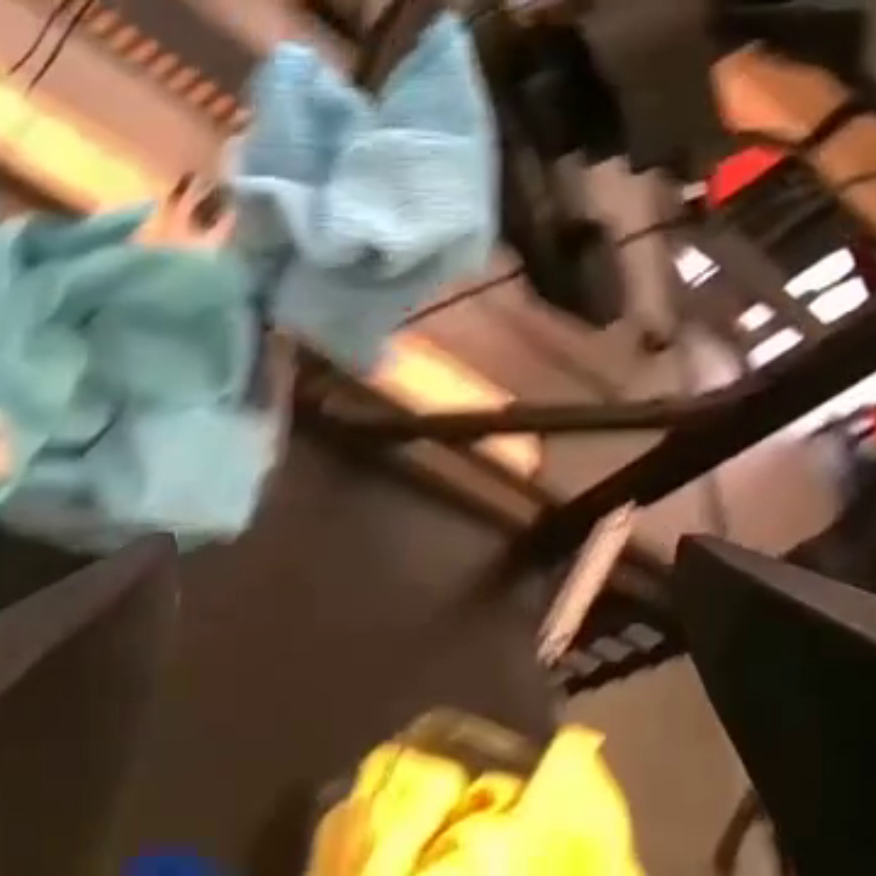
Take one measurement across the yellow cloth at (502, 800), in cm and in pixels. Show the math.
True size ~ 16.4 cm
Opposite edges: (346, 800), (624, 800)
Apparent size = 624 - 346 = 278 px
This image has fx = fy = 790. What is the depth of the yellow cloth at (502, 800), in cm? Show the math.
Depth = focal length * true size / apparent size = 790 * 16.4 / 278 = 46.6 cm
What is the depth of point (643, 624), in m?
0.822
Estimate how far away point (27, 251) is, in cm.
40.7
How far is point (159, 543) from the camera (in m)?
0.103
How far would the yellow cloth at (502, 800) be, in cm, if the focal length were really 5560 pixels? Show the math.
Depth = focal length * true size / apparent size = 5560 * 16.4 / 278 = 328.0 cm
